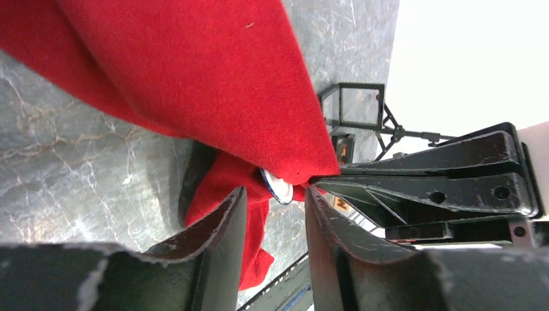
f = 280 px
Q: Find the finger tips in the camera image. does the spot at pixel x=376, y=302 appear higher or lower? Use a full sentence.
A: In the camera image, the spot at pixel x=376, y=302 appears lower than the finger tips.
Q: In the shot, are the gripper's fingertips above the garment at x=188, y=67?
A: No.
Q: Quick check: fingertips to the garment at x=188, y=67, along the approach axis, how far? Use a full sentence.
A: The approach depth from the fingertips to the garment at x=188, y=67 is about 4.3 centimetres.
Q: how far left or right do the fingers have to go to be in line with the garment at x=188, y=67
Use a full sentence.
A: The off-center distance of the garment at x=188, y=67 from the gripper centerline is 4.3 centimetres to the left.
